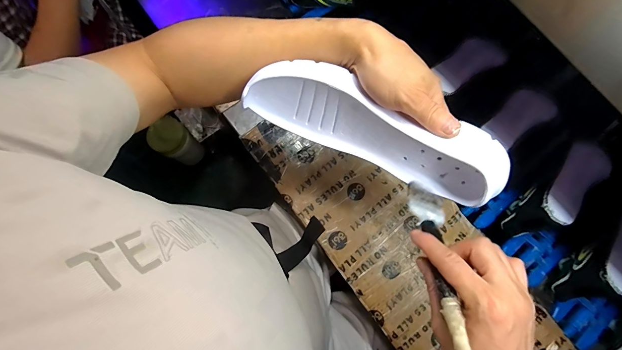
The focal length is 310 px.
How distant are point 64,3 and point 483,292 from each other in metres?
0.755

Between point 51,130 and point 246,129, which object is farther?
point 246,129

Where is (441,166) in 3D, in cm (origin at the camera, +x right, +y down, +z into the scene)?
(14.6, -1.0, 34.1)

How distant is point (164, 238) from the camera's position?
20.0cm

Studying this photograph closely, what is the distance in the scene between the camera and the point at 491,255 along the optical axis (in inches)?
10.09

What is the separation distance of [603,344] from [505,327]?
1.940 feet

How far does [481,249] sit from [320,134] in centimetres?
20.8

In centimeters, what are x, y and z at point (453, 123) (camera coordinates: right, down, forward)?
(13.3, -4.8, 28.3)

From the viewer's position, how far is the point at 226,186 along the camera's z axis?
1097mm

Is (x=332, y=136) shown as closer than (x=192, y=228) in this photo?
No

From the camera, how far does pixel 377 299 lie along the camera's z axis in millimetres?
534

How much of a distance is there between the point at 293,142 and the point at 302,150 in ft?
0.073

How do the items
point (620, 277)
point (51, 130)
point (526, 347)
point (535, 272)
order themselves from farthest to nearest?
point (535, 272) → point (620, 277) → point (526, 347) → point (51, 130)

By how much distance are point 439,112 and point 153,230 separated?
0.254 m

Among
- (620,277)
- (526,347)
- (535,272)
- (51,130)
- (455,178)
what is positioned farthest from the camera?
(535,272)

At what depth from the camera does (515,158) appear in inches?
32.24

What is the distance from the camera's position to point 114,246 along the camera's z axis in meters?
0.173

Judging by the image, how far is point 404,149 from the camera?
34.8cm

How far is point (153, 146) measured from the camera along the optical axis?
0.614 m

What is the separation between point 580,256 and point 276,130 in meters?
0.591

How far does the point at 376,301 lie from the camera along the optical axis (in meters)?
0.533

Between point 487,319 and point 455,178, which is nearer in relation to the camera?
point 487,319

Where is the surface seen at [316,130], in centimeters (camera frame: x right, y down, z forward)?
(0.7, -5.4, 37.1)
